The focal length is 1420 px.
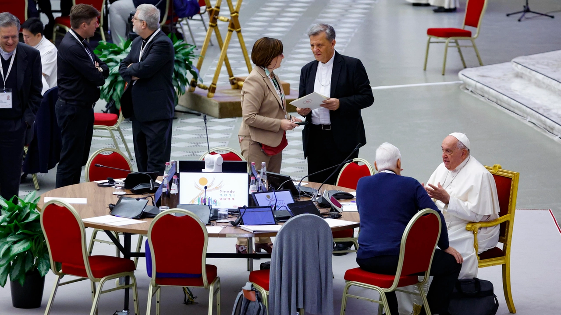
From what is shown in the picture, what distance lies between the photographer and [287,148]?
16.3 m

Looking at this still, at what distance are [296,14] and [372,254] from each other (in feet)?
79.7

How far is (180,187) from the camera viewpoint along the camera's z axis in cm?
859

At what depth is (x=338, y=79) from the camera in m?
10.9

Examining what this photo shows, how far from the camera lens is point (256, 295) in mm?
7734

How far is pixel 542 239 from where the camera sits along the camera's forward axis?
11359mm

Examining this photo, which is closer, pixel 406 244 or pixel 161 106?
pixel 406 244

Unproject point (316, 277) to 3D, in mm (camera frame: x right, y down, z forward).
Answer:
(193, 642, 7570)

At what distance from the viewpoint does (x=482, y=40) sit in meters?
27.2

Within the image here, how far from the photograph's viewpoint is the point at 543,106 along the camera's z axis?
1827 cm

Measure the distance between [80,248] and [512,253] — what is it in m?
4.15

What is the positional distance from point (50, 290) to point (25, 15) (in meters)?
12.7

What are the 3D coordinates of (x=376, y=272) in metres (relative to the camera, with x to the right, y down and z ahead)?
(0.54, 0.65, 7.98)

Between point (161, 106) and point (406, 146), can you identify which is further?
point (406, 146)

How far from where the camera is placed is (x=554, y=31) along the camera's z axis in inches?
1096

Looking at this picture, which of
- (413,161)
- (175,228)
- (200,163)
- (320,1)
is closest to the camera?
(175,228)

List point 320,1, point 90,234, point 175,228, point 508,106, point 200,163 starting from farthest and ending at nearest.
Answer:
point 320,1
point 508,106
point 90,234
point 200,163
point 175,228

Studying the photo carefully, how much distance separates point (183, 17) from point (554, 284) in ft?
45.5

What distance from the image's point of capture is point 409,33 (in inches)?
1117

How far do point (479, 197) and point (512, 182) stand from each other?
1.47 feet

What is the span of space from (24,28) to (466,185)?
282 inches

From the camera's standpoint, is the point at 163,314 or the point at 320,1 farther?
the point at 320,1

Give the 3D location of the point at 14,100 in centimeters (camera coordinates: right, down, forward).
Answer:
(-208, -45, 1111)
